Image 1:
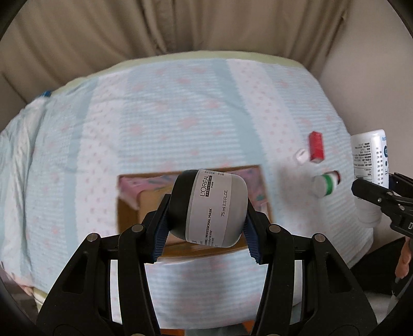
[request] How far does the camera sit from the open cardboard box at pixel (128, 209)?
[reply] 0.316 meters
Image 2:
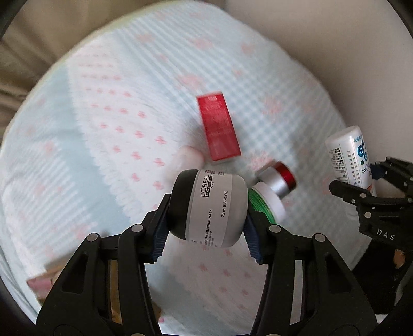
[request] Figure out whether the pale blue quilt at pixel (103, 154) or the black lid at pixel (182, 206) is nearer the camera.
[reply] The black lid
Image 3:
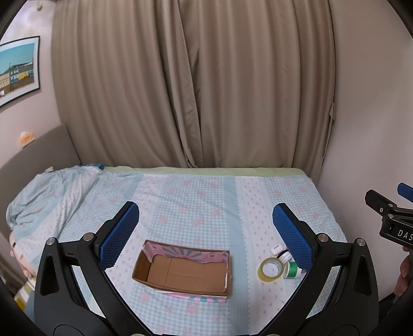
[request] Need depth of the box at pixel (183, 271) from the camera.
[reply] 0.483 meters
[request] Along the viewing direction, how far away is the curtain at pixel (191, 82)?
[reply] 0.856 meters
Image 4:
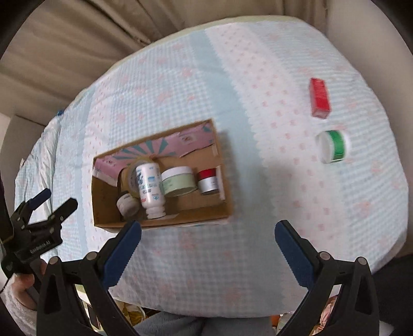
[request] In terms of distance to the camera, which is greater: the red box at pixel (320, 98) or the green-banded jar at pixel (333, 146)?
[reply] The red box
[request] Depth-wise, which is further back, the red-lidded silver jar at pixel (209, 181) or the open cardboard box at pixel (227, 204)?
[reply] The red-lidded silver jar
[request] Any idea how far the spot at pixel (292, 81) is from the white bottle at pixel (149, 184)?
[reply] 0.441 meters
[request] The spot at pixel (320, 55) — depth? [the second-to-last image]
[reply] 0.633 meters
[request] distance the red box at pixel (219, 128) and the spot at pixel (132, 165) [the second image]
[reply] 0.155 meters
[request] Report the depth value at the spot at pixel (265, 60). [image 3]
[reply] 0.707 meters
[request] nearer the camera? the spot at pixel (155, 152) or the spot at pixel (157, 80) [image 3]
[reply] The spot at pixel (157, 80)
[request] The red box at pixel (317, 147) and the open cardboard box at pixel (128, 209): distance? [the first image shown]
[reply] 0.575 meters
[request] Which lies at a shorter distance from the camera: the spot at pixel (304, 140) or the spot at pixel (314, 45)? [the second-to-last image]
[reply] The spot at pixel (314, 45)
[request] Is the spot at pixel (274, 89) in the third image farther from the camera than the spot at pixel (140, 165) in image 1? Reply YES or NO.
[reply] YES
